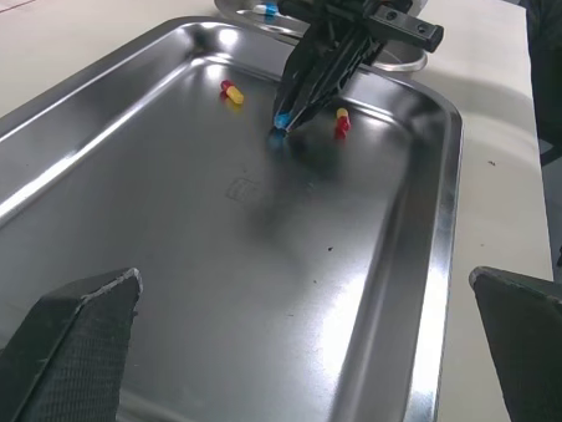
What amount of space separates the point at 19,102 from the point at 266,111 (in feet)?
0.47

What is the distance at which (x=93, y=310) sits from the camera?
7.5cm

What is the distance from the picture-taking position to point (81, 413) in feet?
0.23

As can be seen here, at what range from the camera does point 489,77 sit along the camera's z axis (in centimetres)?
45.0

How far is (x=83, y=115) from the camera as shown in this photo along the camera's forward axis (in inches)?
10.01

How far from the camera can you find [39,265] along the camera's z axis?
0.612 ft

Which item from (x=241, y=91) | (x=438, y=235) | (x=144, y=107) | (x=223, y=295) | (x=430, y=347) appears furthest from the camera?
(x=241, y=91)

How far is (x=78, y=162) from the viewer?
23.9 cm

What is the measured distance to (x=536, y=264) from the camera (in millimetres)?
256

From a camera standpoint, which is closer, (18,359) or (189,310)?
(18,359)

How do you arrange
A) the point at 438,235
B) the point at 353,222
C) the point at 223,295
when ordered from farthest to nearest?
the point at 353,222 > the point at 438,235 > the point at 223,295

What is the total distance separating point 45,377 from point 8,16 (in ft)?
1.18

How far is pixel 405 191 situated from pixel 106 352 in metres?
0.22

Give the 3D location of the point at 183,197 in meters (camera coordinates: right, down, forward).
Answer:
(-0.047, -0.006, 0.237)

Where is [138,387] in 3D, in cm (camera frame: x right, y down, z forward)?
(-4.7, 5.9, 15.8)

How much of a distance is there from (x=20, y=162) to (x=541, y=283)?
21.1 centimetres

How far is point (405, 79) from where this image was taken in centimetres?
35.3

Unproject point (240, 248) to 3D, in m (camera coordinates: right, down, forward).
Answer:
(-0.018, 0.017, 0.219)

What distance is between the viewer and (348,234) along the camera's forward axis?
0.796 feet

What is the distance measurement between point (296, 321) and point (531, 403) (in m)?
0.12

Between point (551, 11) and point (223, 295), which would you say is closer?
point (223, 295)

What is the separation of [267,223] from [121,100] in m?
0.12

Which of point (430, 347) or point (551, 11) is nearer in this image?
point (430, 347)
